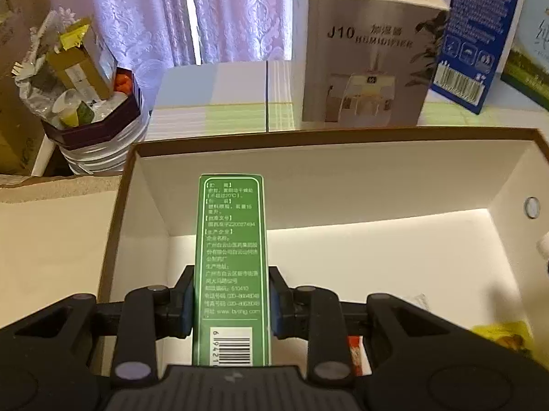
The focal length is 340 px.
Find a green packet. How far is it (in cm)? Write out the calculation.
Pixel: (231, 271)
Endpoints: (195, 270), (267, 270)
Apparent size = 267 - 195 = 72 px
Real size: about 2.8 cm
Distance = focal length * real size / apparent size = 340 * 2.8 / 72 = 13.2 cm
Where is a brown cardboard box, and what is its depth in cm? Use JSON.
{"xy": [86, 67], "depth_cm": 76.4}
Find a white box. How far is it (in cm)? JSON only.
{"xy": [368, 26], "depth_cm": 25.2}
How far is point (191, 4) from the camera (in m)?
1.186
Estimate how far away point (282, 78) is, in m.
0.465
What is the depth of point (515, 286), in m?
0.237
